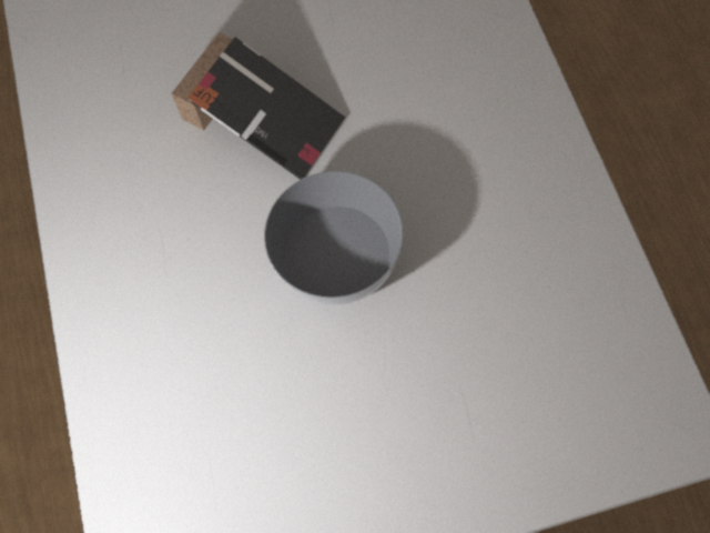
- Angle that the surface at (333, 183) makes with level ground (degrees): 80
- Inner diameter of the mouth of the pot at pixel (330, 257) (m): 0.161
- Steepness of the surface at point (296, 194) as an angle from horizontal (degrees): 81
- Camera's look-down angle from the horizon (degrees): 68
